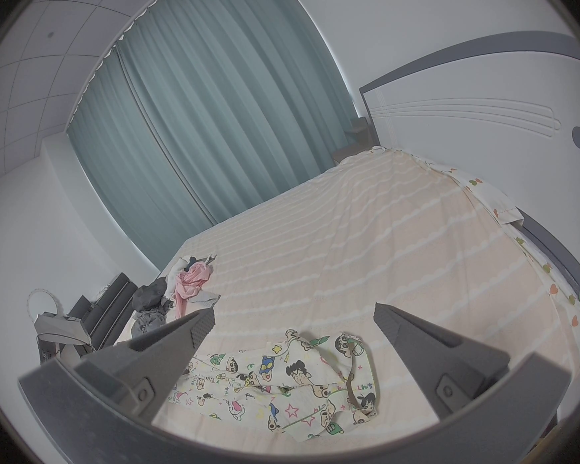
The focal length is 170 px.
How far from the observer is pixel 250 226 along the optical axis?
3.560ft

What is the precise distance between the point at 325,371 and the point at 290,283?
302mm

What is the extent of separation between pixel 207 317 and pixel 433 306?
353 millimetres

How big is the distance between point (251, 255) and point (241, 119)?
3.820ft

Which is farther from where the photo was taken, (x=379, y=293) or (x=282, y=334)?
(x=282, y=334)

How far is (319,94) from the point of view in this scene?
3.855ft

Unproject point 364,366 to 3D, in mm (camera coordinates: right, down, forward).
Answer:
(135, 246, 254)

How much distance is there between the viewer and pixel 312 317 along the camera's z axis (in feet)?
1.310

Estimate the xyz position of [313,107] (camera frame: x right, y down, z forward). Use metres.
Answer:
(0.201, -1.047, 1.245)

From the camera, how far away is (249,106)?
1.185m

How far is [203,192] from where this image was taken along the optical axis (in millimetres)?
1623

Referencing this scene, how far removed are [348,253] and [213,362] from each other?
1.609ft

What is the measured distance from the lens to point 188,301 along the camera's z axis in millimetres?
713

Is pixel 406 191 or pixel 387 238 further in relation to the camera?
pixel 406 191

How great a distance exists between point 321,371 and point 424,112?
33.99 inches

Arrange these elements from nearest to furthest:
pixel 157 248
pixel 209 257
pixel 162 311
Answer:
pixel 162 311 → pixel 209 257 → pixel 157 248

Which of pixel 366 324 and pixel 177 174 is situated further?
pixel 177 174

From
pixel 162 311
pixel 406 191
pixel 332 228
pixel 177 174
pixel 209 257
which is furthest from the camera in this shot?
pixel 177 174

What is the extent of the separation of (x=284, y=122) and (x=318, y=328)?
4.732 feet

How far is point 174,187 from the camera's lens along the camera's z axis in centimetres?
158.9

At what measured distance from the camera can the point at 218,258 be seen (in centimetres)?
94.4

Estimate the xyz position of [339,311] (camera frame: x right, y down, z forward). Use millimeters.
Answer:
(116, 186, 376)

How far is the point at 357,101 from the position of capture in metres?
1.051
